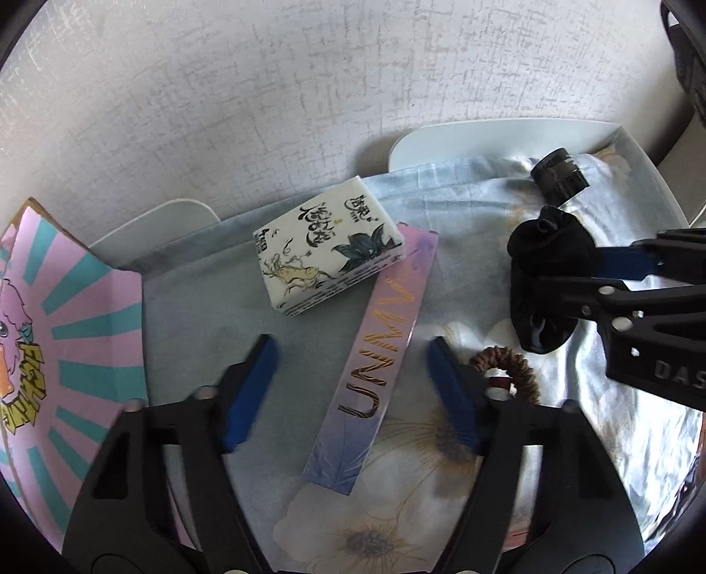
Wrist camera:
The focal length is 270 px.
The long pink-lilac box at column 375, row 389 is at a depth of 12.6 centimeters.
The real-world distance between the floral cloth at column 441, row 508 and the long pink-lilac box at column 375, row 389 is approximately 8.1 centimeters.
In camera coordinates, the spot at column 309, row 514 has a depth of 10.8 centimeters.
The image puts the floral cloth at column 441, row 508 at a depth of 10.2 centimeters.
